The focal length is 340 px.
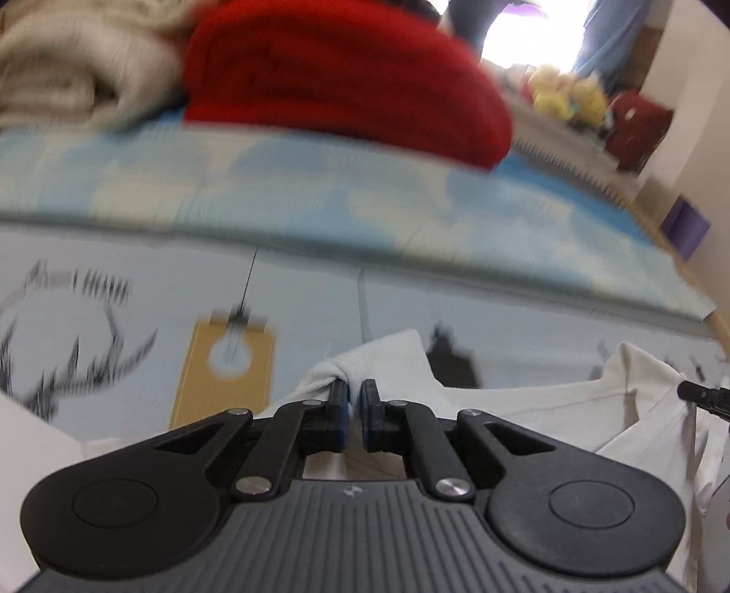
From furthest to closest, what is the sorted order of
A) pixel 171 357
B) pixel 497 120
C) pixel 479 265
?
pixel 497 120 → pixel 479 265 → pixel 171 357

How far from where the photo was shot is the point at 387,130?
50.5 centimetres

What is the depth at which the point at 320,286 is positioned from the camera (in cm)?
28.7

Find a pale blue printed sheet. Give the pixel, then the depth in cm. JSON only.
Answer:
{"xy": [137, 296], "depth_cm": 22.6}

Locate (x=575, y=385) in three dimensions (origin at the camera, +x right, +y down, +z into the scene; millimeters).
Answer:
(212, 77, 273)

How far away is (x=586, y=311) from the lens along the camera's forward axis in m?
0.383

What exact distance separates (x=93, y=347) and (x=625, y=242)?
1002mm

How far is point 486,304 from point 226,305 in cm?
24.7

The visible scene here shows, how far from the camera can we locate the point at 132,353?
0.195 meters

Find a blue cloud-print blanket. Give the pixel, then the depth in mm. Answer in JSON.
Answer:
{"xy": [319, 192], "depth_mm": 379}

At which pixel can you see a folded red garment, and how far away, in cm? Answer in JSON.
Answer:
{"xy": [342, 77], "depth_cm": 42.6}

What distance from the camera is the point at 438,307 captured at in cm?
30.8

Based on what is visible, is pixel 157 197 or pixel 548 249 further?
pixel 548 249

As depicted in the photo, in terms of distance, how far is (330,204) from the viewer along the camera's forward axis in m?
0.363

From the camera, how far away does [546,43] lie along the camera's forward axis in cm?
125.3

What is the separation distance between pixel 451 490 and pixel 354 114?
1.786 feet

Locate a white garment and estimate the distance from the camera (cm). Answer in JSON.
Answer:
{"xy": [538, 410], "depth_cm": 24.7}

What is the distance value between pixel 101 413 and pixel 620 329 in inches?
22.99

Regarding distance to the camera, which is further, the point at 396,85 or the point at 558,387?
the point at 396,85

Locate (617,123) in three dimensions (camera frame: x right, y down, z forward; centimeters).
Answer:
(109.5, -76.2, 95.1)

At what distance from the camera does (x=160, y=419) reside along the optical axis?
174mm
